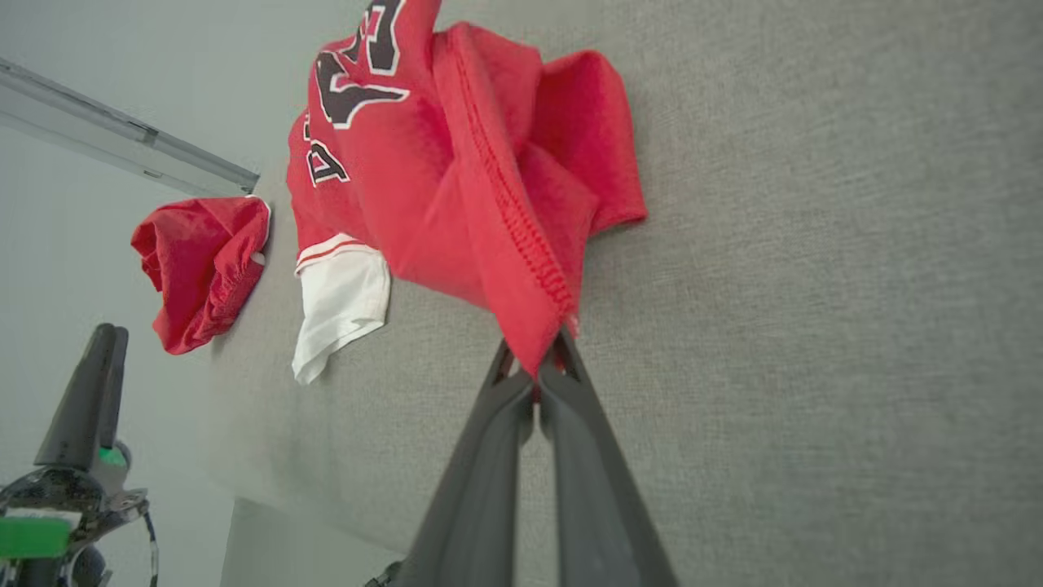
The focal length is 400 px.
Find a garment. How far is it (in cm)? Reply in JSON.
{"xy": [200, 239], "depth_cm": 45.3}
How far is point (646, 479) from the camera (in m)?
0.161
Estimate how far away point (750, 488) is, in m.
0.140
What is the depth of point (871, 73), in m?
0.146
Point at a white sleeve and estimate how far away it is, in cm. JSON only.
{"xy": [345, 282], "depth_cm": 30.8}
